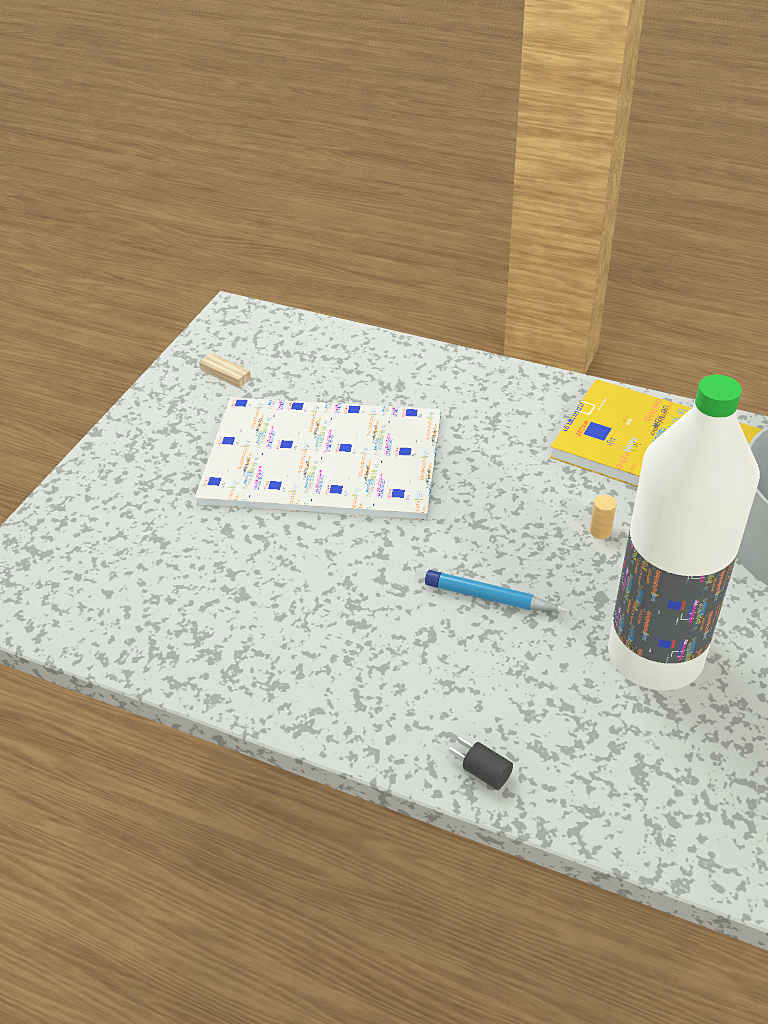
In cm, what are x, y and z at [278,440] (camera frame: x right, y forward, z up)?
(-11.8, 120.6, 8.0)

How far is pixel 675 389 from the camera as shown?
105.05 inches

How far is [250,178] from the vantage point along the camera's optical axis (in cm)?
349.3

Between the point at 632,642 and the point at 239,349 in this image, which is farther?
the point at 239,349

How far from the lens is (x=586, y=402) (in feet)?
4.032

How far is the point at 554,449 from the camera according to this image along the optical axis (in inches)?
46.46

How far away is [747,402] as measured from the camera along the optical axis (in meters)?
2.625

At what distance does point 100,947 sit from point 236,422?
98.1 cm

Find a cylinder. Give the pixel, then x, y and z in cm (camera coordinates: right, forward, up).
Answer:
(603, 516), at (22.0, 107.7, -0.4)

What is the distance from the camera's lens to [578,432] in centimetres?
119.3

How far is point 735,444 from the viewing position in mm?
793

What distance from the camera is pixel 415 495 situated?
1.138 meters

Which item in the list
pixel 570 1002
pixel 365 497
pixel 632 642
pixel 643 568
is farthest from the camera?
pixel 570 1002

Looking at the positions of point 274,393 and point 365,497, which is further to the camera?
point 274,393

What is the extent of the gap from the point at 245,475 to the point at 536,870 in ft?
3.212

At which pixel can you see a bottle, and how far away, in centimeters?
[683, 541], 83.3 centimeters

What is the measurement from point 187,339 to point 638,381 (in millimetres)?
1601

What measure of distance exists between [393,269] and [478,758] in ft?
7.775

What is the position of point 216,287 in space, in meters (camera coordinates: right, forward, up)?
(-0.475, 3.051, 0.636)
